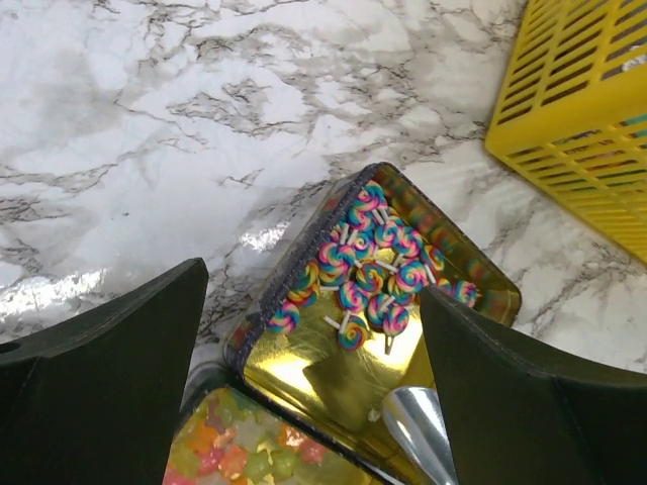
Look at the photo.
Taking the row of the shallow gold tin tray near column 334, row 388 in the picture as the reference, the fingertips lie above it.
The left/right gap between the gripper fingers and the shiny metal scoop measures 62 mm to the right.
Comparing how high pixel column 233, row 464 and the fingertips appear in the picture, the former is lower.
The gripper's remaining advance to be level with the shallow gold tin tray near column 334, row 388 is 30 mm.
